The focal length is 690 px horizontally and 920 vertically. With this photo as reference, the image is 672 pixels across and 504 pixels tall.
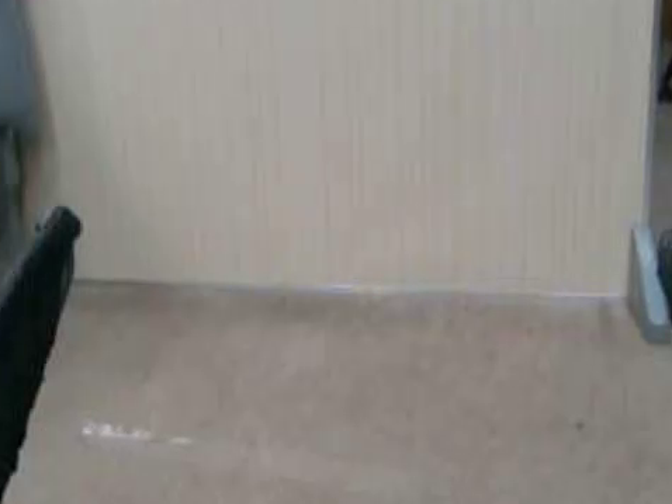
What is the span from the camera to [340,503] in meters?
0.809

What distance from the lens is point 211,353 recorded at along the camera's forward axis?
112.5cm

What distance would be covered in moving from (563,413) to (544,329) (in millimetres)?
206

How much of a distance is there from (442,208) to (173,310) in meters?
0.507

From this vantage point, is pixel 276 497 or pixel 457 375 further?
pixel 457 375

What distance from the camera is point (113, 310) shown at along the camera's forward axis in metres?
1.278

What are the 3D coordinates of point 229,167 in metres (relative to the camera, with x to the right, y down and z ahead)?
(-0.196, -0.117, 1.265)

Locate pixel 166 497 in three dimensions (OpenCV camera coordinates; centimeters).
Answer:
(-20.7, 22.6, 83.3)

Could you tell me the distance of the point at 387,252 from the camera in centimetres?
124.5

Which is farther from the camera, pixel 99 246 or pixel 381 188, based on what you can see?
pixel 99 246

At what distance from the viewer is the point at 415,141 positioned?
118.9 cm

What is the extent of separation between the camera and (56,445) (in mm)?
936

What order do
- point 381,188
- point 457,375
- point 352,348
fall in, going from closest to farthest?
point 457,375
point 352,348
point 381,188

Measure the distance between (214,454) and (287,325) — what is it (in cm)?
31.7

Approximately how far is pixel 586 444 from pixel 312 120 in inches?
24.09

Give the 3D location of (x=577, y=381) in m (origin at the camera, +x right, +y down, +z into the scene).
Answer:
(0.346, 0.139, 0.990)

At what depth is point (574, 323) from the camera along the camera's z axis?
1131 mm

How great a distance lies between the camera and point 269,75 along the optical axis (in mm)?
1211

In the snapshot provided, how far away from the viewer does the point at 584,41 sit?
1.101 meters

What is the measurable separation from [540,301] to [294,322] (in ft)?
1.406

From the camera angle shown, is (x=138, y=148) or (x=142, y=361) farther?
(x=138, y=148)

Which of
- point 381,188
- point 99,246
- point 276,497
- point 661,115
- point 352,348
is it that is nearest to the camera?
point 276,497

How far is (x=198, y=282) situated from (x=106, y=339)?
0.213 metres
